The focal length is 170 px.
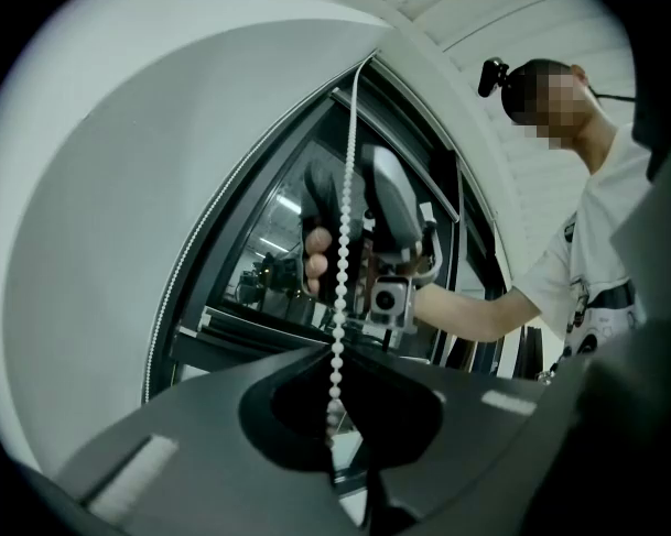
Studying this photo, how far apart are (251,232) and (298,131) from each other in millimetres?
256

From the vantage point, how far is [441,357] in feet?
1.78

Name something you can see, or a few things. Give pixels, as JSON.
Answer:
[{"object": "chain", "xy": [341, 271]}]

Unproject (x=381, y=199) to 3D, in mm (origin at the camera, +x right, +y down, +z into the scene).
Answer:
(28, -41, 93)

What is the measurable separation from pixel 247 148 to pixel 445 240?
2.587 feet

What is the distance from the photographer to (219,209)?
0.22 metres

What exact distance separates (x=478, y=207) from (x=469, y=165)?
1.494ft

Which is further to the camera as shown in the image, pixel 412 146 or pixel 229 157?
pixel 412 146

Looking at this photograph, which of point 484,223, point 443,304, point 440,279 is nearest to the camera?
point 443,304

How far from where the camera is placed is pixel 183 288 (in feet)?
0.63

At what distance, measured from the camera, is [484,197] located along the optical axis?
1.07 m

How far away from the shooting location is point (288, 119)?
0.28 meters

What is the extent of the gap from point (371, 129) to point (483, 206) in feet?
4.37

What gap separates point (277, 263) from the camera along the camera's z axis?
30.2 centimetres

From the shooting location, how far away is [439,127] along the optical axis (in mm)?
764

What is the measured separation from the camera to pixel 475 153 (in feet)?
2.69

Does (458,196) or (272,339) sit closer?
(272,339)

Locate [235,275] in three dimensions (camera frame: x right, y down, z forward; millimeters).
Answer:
(-174, 14, 263)
